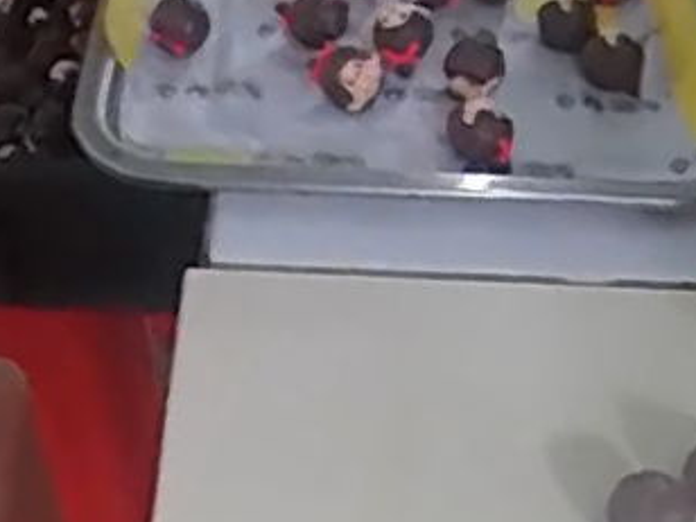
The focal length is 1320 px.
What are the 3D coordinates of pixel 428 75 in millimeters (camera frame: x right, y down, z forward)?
(33, -76, 541)

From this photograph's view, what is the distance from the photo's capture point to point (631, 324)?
18.80 inches

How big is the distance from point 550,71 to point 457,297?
5.35 inches

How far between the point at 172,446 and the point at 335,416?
0.177 feet

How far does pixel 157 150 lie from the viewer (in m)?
0.51

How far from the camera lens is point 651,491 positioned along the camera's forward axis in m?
0.40

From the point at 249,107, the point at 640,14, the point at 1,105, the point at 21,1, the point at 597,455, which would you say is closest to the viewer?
the point at 597,455

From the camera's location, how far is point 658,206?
0.49 metres

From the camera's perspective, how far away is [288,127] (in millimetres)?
522

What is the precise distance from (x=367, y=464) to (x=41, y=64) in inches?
25.24

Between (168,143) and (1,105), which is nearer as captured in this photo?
(168,143)

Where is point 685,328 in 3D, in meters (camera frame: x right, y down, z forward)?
(0.121, 0.024, 0.478)

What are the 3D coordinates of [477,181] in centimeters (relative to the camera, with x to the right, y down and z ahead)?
(4.9, -3.0, 49.5)

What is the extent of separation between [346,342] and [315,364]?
0.58 inches

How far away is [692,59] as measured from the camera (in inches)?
25.18

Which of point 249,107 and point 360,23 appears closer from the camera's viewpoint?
point 249,107

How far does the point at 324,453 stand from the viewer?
16.97 inches

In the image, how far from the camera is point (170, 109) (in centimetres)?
53.0

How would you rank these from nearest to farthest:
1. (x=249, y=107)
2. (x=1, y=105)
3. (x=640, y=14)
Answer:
(x=249, y=107)
(x=640, y=14)
(x=1, y=105)

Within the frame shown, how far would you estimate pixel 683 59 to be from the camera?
2.109ft

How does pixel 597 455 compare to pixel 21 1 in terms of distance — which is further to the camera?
pixel 21 1

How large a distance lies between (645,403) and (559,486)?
5.1cm

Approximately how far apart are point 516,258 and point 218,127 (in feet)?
0.43
